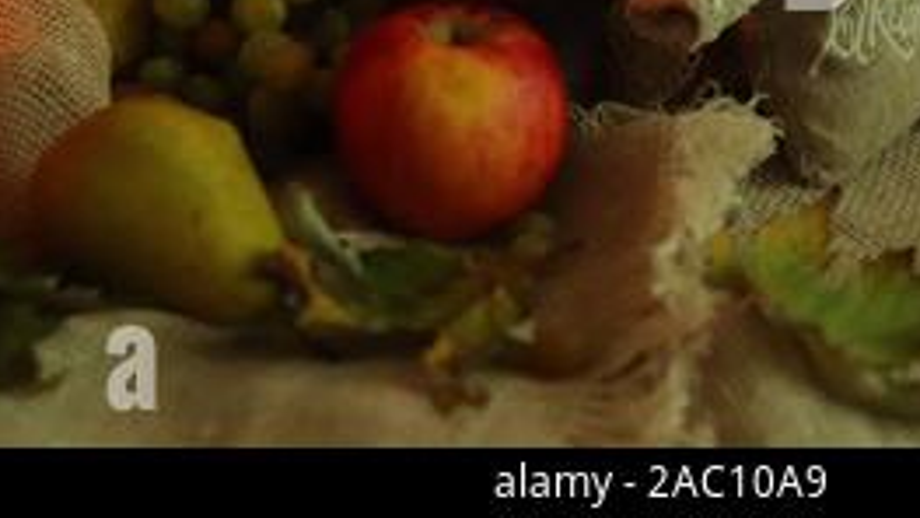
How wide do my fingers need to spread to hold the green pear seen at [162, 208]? Measured across, the green pear seen at [162, 208] comes to 0.058 m.
